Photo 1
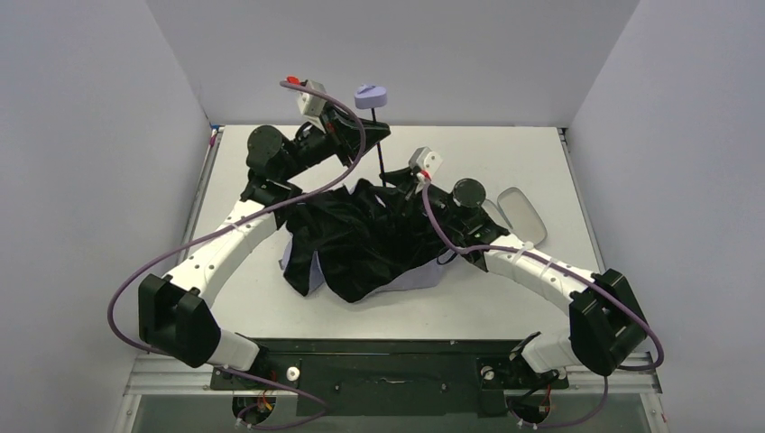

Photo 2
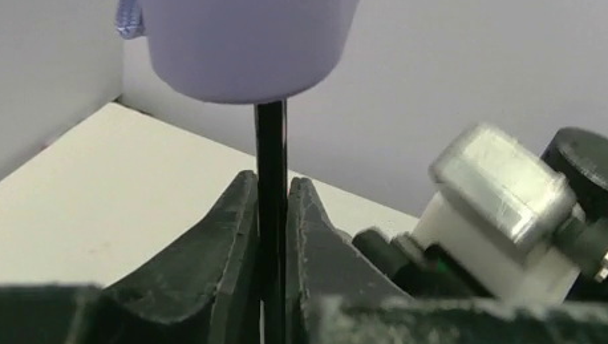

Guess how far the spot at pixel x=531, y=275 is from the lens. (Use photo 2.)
22.1 cm from the camera.
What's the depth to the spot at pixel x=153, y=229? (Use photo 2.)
72.0 cm from the camera.
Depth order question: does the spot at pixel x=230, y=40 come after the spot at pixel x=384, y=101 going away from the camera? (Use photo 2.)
no
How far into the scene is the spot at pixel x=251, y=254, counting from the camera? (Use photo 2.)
Depth: 10.3 cm.
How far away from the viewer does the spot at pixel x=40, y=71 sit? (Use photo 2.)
Depth: 73.6 cm.
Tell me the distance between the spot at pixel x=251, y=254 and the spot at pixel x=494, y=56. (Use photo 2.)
It comes to 68.4 cm.
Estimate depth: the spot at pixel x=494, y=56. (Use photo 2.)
I'd estimate 71.9 cm.
